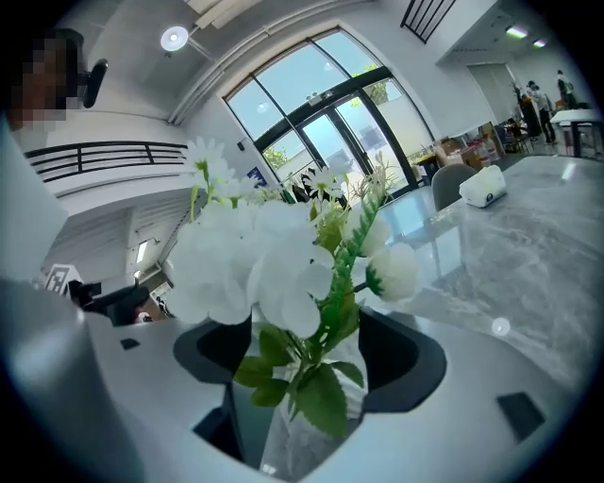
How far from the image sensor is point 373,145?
246.8cm

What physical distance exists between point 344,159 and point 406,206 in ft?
4.969

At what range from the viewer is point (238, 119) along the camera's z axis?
266.5cm

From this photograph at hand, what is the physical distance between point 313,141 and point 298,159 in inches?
20.32

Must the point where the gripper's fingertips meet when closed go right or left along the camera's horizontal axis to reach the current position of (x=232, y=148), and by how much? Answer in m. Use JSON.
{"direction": "left", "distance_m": 1.547}

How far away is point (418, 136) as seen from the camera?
2146 mm

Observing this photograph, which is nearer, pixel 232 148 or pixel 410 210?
pixel 410 210

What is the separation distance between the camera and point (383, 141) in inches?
93.86

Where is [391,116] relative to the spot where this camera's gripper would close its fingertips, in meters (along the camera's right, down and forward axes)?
(1.869, -2.582, 2.037)

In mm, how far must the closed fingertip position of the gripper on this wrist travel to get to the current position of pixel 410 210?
2543

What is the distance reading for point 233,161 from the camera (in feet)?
9.116

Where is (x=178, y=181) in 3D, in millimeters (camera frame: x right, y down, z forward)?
(-2136, -958, 1904)

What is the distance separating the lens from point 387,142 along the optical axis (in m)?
2.380

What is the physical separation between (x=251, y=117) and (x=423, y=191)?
4043 mm

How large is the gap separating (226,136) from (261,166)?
119.8cm

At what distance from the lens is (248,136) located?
2753 mm

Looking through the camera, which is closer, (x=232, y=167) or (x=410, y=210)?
(x=410, y=210)

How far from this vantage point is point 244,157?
2.706 metres

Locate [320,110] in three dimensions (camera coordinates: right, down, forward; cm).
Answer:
(37.6, -263.6, 237.7)

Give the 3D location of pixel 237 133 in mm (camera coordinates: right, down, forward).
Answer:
(-1426, -2272, 2550)

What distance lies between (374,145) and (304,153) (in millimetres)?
1481

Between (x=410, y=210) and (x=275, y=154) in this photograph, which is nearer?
(x=410, y=210)

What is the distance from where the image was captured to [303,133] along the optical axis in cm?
260.9

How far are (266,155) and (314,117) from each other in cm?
133.1
